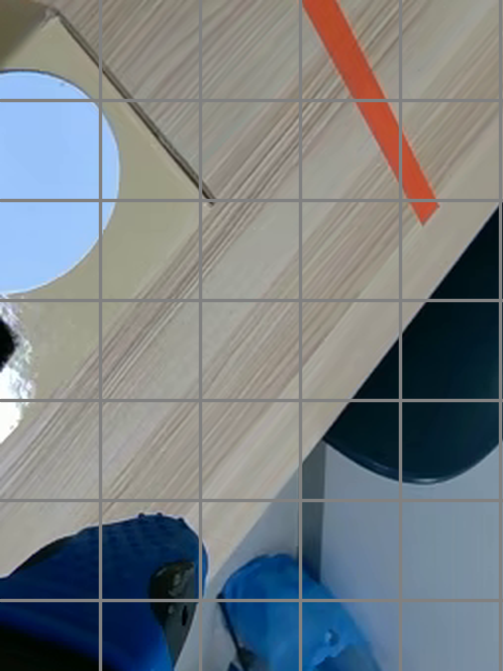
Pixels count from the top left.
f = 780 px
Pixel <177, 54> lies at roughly 37 cm from the camera.
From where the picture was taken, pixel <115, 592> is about 10 cm away.
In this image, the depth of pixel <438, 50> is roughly 49 cm.
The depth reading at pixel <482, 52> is 52 cm.
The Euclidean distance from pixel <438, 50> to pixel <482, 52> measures 5 cm.
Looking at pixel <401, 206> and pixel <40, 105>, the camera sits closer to pixel <40, 105>.
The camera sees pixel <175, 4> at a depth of 35 cm.
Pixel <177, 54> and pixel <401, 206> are 22 cm apart.
